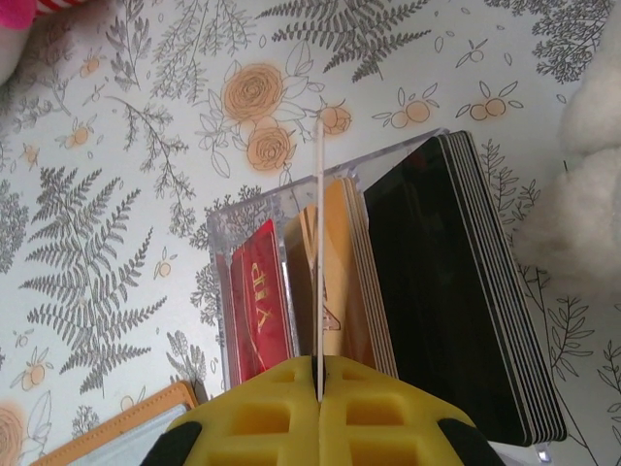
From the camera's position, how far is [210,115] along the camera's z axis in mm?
233

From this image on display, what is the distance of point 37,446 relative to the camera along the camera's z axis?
208 mm

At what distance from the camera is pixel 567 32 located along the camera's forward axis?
18.4cm

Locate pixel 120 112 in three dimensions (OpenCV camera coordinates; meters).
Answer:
(-0.131, -0.082, 0.256)

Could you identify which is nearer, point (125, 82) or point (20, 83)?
point (125, 82)

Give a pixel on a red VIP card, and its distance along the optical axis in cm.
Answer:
(254, 306), 16.2 cm

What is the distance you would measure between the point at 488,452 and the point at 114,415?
20.8 cm

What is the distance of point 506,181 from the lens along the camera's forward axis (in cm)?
17.5

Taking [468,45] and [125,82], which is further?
[125,82]

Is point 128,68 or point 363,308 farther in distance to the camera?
point 128,68

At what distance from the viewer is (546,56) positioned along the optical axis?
18.4 centimetres

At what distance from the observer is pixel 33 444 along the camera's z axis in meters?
0.209

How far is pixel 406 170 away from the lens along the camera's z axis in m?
0.125

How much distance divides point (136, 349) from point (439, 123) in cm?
20.0

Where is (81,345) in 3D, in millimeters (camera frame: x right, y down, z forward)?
(-134, 65, 217)

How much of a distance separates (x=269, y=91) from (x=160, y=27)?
0.111 meters

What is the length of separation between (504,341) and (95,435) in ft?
0.662

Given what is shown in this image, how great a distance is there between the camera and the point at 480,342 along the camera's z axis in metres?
0.099
